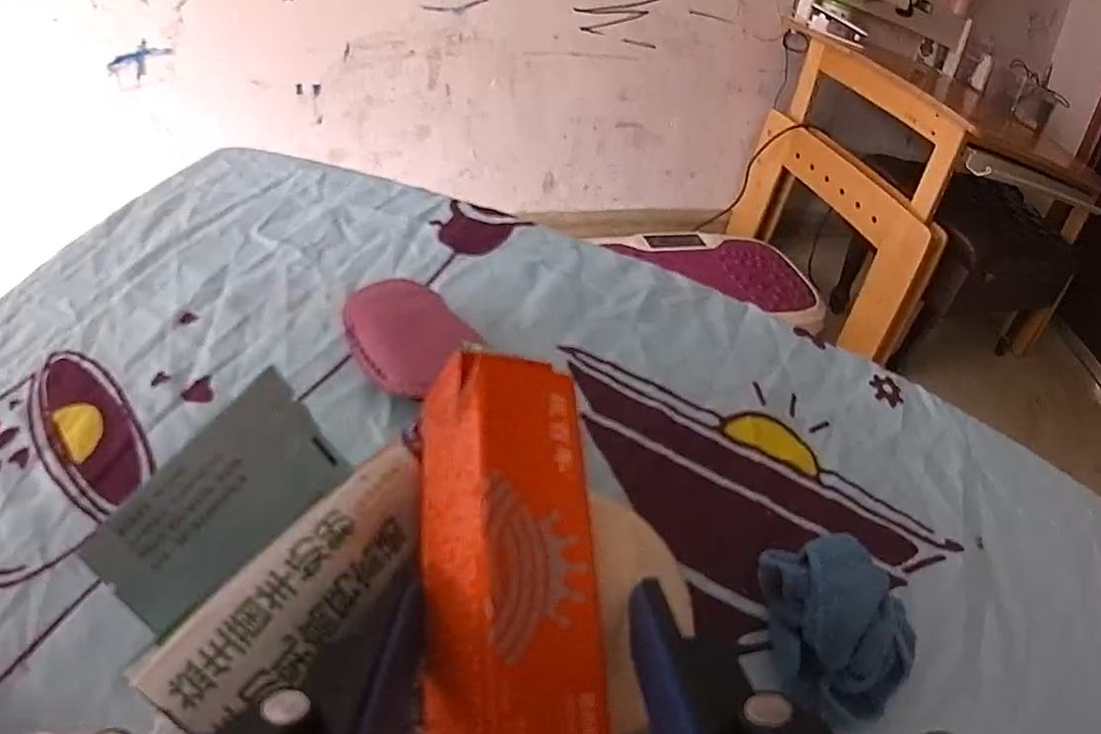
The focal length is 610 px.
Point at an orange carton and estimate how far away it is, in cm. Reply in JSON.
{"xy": [515, 654], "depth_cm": 10.1}
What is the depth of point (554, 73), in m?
1.239
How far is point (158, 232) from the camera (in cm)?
26.0
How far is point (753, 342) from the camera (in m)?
0.240
